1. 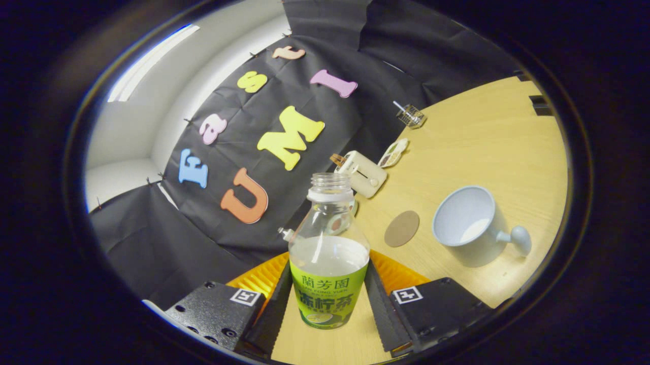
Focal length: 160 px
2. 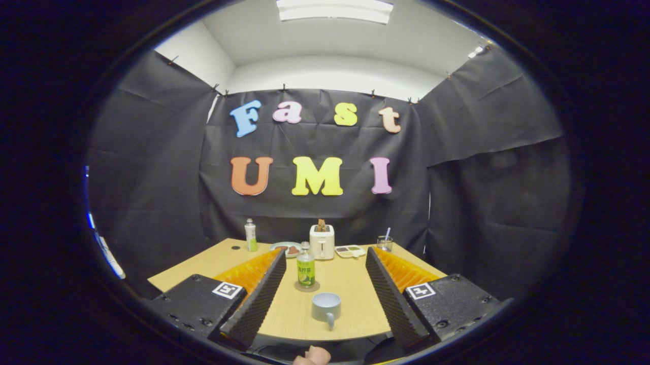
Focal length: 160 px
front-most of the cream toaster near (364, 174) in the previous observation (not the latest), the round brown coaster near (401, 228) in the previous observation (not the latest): the round brown coaster
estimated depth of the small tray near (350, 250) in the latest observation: 84 centimeters
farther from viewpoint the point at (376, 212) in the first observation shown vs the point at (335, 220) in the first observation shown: the point at (376, 212) in the first observation shown
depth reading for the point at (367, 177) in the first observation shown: 55 centimeters
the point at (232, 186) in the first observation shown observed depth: 89 centimeters
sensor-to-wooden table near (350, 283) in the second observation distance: 50 centimeters
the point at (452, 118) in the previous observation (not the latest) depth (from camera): 40 centimeters
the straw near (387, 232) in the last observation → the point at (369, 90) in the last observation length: 140 centimeters
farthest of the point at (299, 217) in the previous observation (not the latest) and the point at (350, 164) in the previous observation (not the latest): the point at (299, 217) in the previous observation (not the latest)
